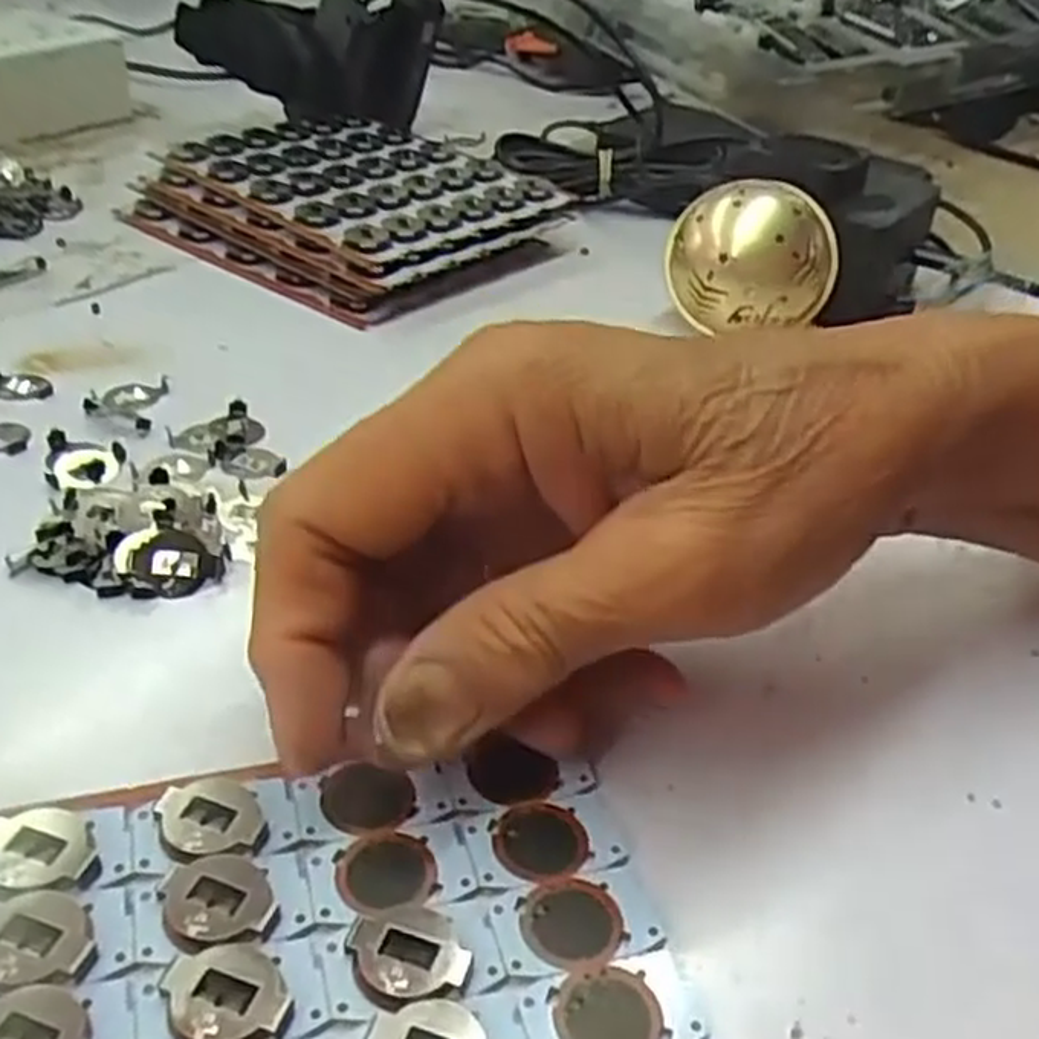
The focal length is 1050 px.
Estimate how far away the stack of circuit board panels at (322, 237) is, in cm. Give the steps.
Edge pixels: (125, 218), (571, 200)
Real size ≈ 18.8 cm
Size in the image = √((571 − 125)² + (218 − 200)²) = 446 px
Depth = focal length × real size ÷ size in the image = 1050 × 18.8 ÷ 446 = 44.3 cm
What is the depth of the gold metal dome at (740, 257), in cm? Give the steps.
Edge pixels: (663, 257), (839, 257)
Real size ≈ 6.3 cm
Size in the image = 839 − 663 = 176 px
Depth = focal length × real size ÷ size in the image = 1050 × 6.3 ÷ 176 = 37.6 cm
